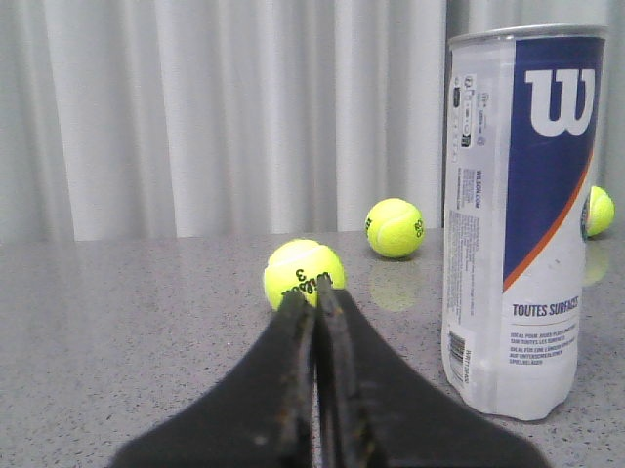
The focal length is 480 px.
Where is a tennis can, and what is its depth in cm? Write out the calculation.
Position in the image: (518, 215)
Opposite edges: (511, 418), (528, 26)
Size in pixels = √((528 - 511)² + (418 - 26)²) = 392 px
Actual size ≈ 20.7 cm
Distance from the camera = focal length · actual size / size in pixels = 480 · 20.7 / 392 = 25.3 cm
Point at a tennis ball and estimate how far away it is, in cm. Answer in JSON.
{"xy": [304, 274], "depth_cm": 37.4}
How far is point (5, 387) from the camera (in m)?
0.326
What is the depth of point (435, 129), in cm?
64.7
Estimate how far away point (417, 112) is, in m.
0.652
